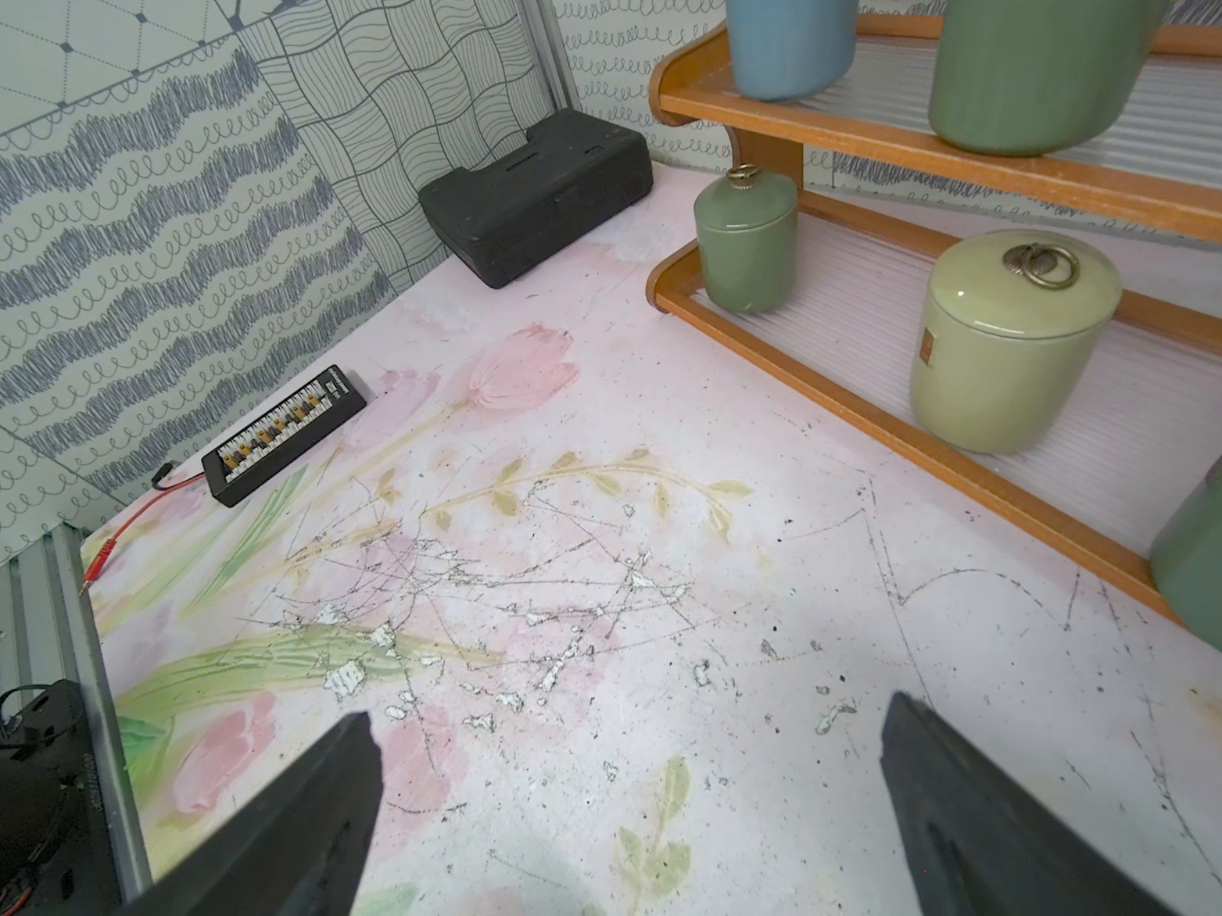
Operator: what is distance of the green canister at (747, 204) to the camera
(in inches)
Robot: 14.6 in
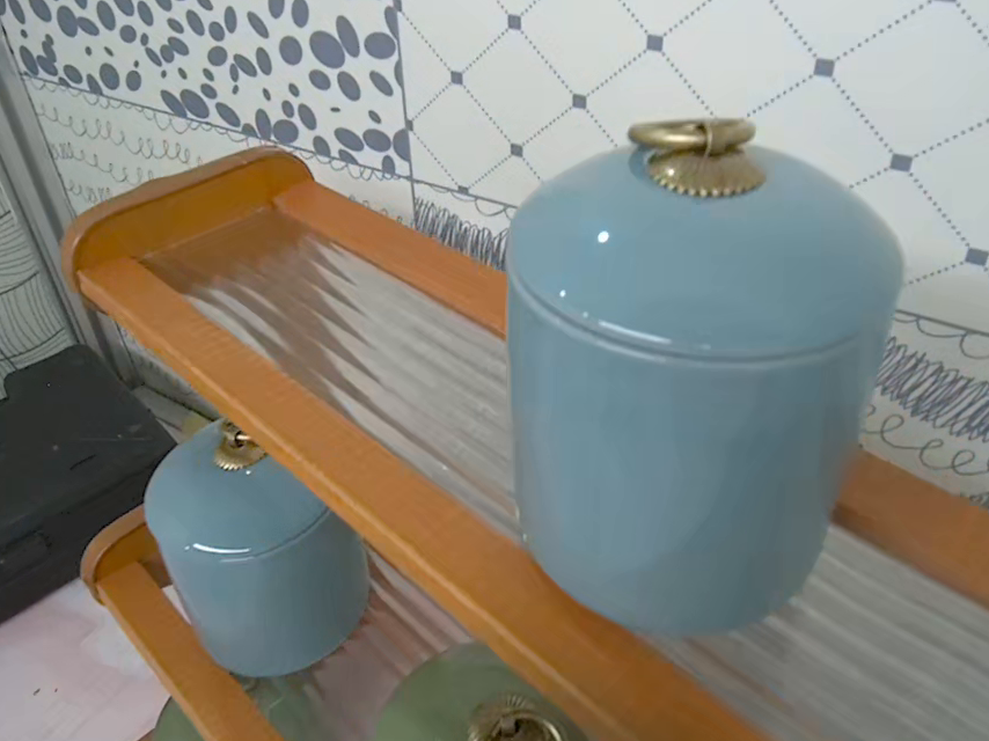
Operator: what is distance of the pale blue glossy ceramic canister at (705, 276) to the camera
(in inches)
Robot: 5.1 in
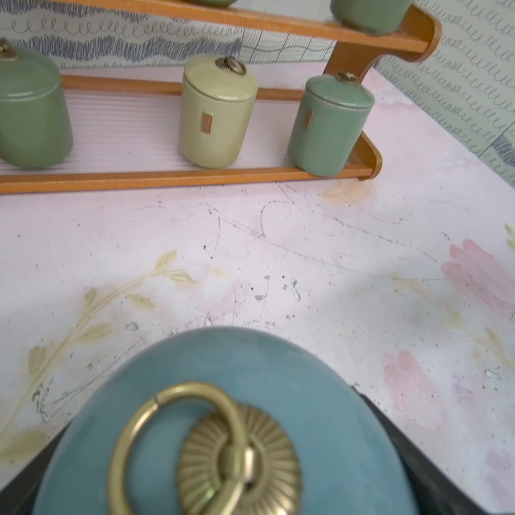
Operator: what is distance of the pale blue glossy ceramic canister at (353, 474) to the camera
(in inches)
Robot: 2.2 in
